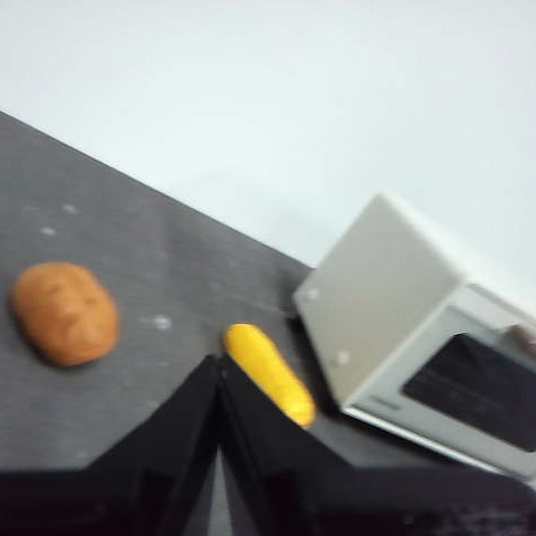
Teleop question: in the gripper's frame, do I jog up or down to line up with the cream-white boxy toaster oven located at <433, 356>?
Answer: down
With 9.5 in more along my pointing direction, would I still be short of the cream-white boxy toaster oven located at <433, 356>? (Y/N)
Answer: Y
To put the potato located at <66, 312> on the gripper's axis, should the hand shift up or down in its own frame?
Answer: down
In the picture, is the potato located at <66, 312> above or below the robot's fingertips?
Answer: above
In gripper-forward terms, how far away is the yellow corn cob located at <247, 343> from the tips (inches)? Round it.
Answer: ~13 in
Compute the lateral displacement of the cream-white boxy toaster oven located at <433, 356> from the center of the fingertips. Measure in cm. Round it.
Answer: right by 20 cm
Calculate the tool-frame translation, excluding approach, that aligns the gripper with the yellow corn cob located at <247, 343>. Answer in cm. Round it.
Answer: right by 3 cm, then down by 17 cm
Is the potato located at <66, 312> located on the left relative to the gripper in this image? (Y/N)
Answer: Y
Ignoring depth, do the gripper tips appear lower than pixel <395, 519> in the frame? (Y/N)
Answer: N
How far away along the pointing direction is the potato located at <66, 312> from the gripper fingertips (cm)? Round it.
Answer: ~21 cm
